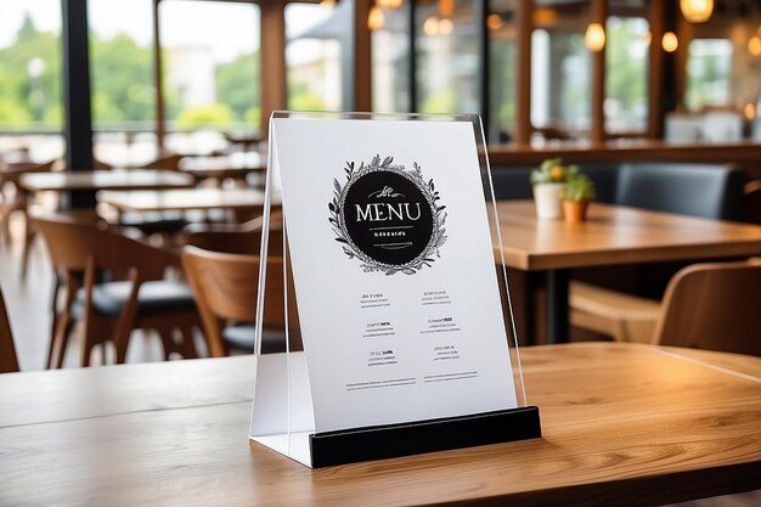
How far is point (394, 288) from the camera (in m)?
1.026
